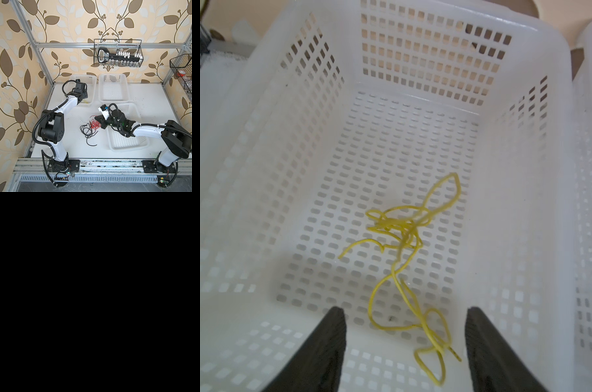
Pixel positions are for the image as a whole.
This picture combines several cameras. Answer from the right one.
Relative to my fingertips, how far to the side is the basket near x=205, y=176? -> 13.8 cm to the left, roughly.
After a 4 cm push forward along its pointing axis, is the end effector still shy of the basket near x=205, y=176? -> yes
